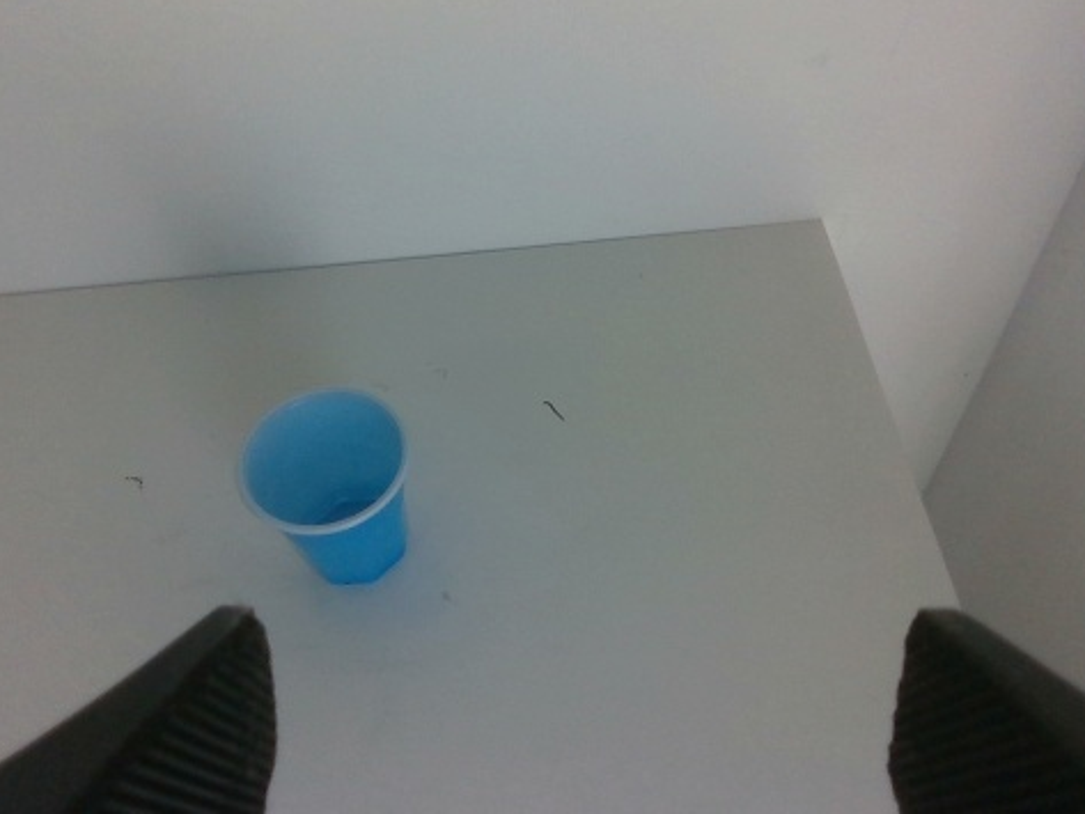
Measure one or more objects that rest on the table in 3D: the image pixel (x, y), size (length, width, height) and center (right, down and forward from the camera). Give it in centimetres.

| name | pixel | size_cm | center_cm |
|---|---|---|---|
| blue plastic cup | [326, 468] | [6.6, 6.5, 8.2] | [-9.1, 4.6, 46.9] |

